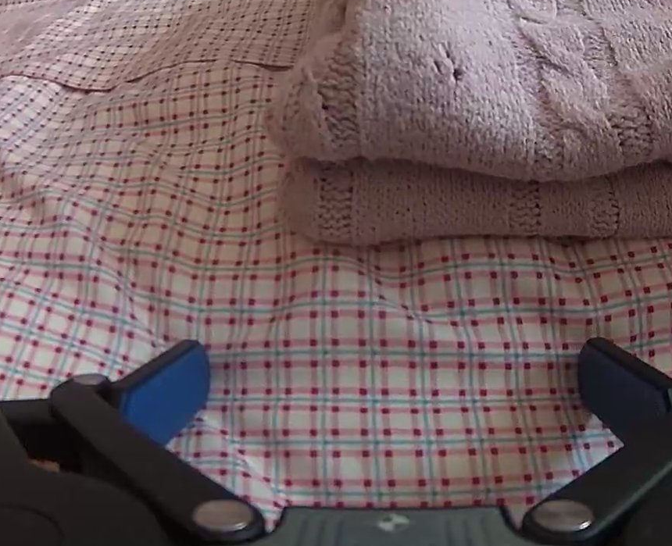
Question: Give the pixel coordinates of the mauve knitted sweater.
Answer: x=605, y=61

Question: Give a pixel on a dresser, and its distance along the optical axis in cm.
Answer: not found

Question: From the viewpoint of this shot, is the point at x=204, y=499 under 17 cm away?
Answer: yep

